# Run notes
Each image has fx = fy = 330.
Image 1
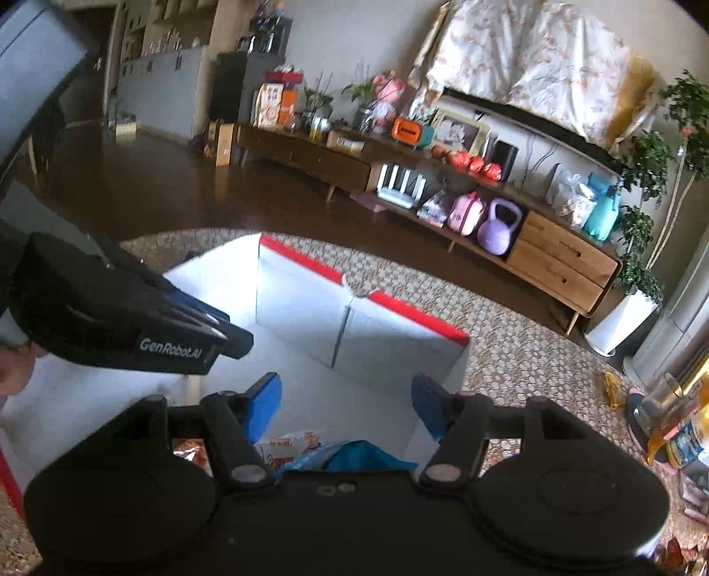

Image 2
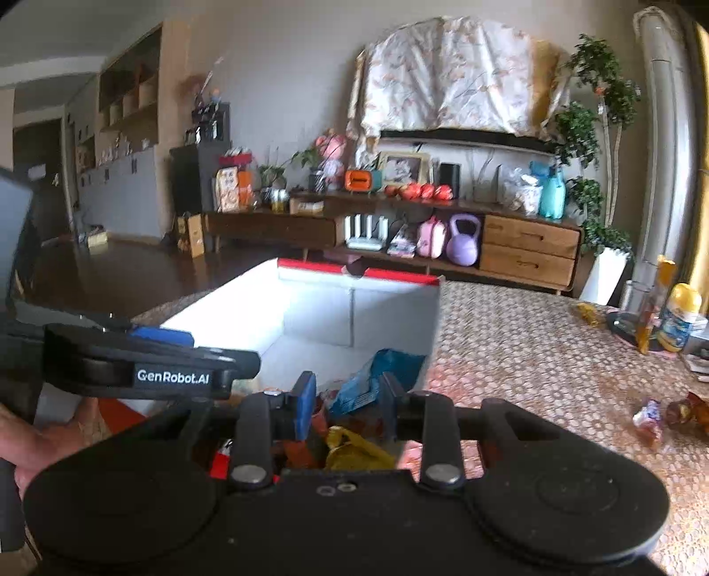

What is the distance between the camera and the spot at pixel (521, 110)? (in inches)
51.5 inches
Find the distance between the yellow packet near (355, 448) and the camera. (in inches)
7.7 inches
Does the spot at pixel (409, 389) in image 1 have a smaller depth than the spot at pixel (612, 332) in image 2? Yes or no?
yes
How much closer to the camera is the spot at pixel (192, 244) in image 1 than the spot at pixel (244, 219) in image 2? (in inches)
66.3 inches
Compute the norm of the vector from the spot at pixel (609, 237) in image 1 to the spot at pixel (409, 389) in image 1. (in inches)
60.9 inches
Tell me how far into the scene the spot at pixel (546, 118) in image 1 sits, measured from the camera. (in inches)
45.5 inches
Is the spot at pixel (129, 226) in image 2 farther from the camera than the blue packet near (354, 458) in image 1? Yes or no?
yes
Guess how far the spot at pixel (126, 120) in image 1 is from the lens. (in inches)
113.2 inches
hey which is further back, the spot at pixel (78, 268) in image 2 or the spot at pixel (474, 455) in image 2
the spot at pixel (78, 268) in image 2
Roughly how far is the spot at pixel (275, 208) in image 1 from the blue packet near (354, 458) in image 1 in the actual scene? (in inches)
67.1 inches
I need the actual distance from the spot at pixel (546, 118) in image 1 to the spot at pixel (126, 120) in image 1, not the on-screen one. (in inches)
165.5 inches
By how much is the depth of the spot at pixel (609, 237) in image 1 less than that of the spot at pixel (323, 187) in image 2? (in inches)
29.2 inches
